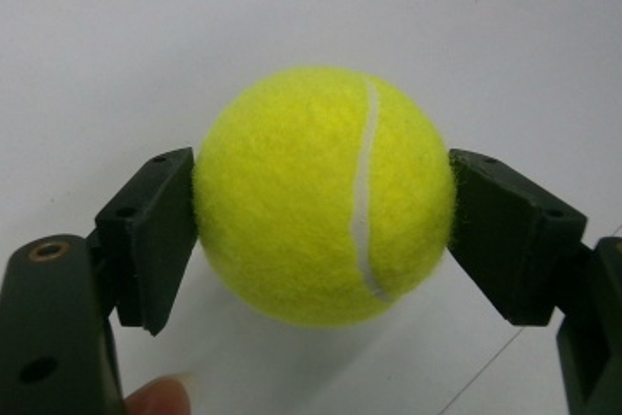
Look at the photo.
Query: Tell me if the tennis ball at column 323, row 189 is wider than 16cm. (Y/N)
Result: N.
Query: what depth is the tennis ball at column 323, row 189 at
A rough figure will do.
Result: 8cm.
